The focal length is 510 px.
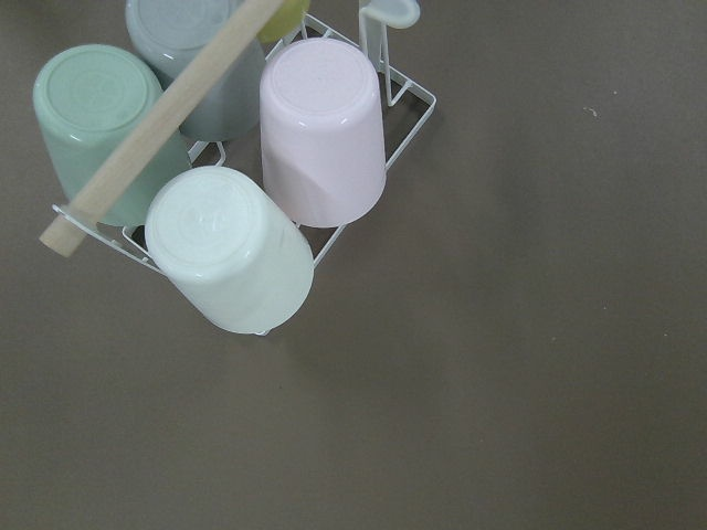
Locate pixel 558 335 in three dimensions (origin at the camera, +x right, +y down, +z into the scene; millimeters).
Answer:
(150, 49, 378)

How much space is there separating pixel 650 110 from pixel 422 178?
0.194 metres

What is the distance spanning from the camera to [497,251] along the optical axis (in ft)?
1.275

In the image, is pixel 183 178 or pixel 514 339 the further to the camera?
pixel 514 339

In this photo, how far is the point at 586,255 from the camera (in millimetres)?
389

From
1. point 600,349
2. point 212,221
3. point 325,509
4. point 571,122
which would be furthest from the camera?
point 571,122

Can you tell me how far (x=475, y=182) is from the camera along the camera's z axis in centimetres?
39.8

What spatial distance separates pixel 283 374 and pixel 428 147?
206 mm

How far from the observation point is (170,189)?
0.747 ft

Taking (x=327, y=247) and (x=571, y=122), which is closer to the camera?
(x=327, y=247)

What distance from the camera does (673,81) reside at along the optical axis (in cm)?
41.8

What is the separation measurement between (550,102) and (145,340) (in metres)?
0.362

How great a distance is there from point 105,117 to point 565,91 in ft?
1.130

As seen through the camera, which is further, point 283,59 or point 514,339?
point 514,339

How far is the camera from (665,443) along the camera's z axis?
365 mm

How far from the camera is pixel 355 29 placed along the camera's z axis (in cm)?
42.2

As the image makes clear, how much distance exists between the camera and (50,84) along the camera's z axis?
0.755 feet

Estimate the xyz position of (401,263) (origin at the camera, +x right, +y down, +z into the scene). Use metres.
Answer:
(0.036, -0.003, 0.385)

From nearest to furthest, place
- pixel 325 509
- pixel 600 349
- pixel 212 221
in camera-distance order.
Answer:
pixel 212 221 < pixel 325 509 < pixel 600 349

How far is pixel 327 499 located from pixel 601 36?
422mm

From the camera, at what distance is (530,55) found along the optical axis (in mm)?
420

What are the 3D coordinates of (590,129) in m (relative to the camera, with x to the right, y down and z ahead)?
(0.188, -0.110, 0.408)

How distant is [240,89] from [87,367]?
227 millimetres
